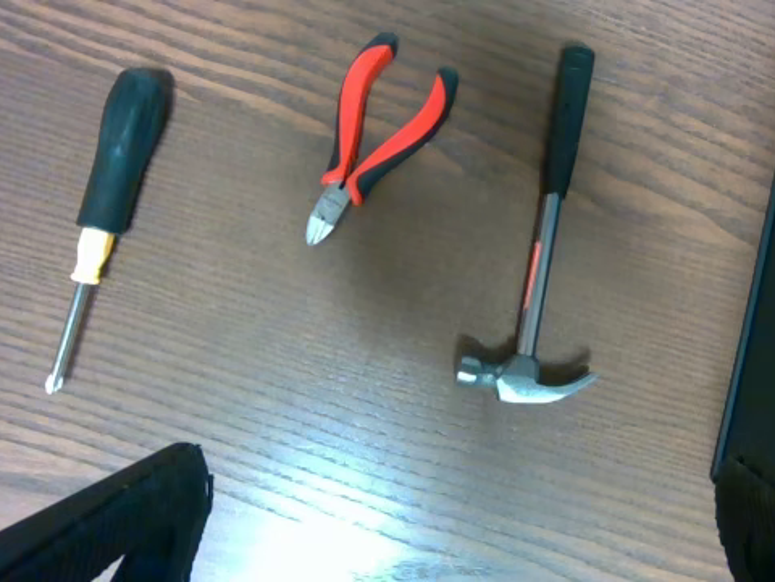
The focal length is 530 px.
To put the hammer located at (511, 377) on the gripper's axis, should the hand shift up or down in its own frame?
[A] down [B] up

A

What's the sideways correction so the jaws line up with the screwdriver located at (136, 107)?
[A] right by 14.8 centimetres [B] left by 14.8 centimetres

B

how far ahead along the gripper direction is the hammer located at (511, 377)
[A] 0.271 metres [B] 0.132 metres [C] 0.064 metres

B

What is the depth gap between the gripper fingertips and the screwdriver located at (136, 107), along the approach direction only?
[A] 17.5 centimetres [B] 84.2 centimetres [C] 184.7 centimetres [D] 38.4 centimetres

A

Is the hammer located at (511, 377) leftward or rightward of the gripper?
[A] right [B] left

A

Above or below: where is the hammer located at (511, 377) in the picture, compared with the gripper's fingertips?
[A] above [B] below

A

